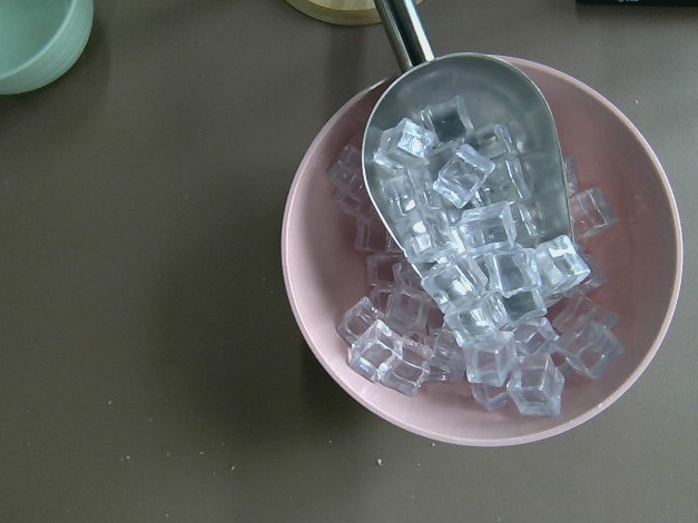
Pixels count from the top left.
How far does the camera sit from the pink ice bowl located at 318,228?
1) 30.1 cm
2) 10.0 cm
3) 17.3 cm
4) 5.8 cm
1
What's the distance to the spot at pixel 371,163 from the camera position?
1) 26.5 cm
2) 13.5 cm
1
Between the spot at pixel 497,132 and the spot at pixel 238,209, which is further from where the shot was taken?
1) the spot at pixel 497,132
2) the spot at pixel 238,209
2
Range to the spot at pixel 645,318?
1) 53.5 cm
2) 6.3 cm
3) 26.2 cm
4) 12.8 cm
3
